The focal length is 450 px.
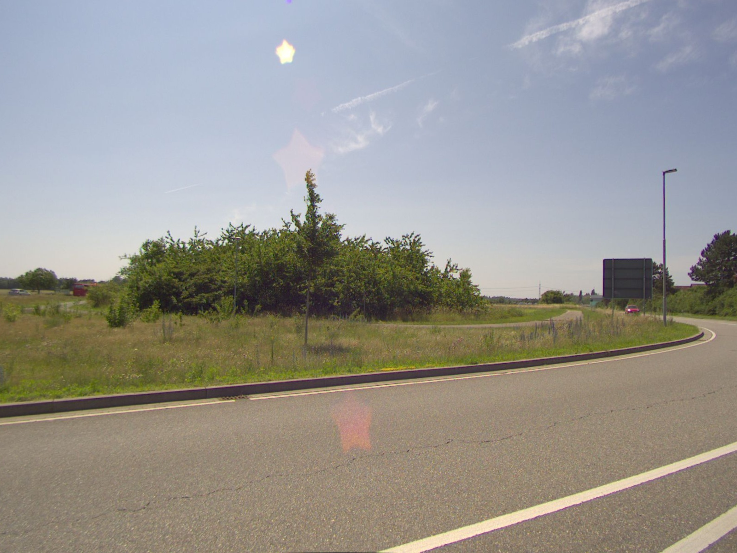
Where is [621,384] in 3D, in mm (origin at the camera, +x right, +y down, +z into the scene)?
(4319, 1772, 8021)

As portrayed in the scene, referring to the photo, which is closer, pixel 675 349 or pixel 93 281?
pixel 675 349

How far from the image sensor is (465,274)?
36.8 m

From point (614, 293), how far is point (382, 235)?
2020 centimetres

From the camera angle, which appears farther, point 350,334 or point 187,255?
point 187,255

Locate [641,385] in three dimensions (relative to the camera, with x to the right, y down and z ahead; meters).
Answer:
(4.58, 1.76, 7.90)

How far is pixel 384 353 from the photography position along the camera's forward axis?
11405 mm

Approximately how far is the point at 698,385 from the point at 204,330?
15.1 meters

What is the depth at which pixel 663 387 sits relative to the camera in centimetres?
772

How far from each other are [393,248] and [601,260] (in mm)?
16642

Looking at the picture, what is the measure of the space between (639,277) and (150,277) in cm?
3803

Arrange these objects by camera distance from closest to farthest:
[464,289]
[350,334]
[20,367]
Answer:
1. [20,367]
2. [350,334]
3. [464,289]

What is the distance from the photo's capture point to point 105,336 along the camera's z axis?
1384 cm

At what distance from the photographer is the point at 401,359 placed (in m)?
10.1

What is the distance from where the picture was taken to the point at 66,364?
8.79 metres

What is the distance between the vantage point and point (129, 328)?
15568 millimetres

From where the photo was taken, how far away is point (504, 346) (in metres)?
12.9

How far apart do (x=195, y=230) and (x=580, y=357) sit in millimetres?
43009

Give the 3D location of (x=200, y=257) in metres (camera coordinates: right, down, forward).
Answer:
(-15.89, -1.69, 41.98)

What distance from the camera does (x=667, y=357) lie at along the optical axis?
38.5ft

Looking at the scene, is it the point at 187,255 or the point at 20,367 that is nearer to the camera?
the point at 20,367

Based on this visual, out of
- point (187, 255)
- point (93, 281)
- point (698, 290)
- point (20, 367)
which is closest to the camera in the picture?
point (20, 367)

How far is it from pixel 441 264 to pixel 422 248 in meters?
2.53
